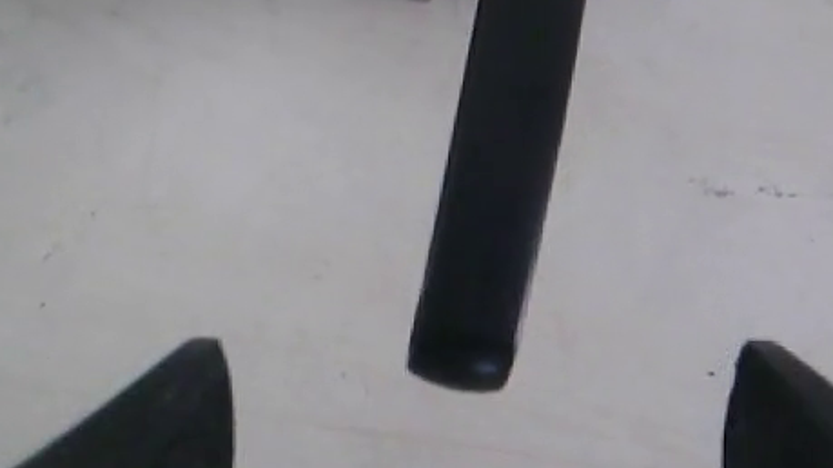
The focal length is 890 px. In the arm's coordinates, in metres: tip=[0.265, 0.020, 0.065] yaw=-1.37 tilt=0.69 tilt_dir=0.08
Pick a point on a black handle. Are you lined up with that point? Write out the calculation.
Black handle: pixel (527, 28)
Spot straight below the gripper: (438, 435)
Error right in the image ≈ 0.008 m
Error up in the image ≈ 0.067 m
Image right, in the arm's axes = (cos(yaw), sin(yaw)) = (cos(-1.37), sin(-1.37)) = (0.199, -0.980)
Image up, in the arm's axes = (-sin(yaw), cos(yaw)) = (0.980, 0.199)
Move = error right · image right + error up · image up = 0.008 · (0.199, -0.980) + 0.067 · (0.980, 0.199) = (0.067, 0.005) m
Goal = tip + move = (0.265, 0.020) + (0.067, 0.005) = (0.332, 0.025) m
Distance to move = √(0.067² + 0.005²) = 0.067 m
Lined up (within 0.02 m)? 0.067 ≥ 0.02, so no
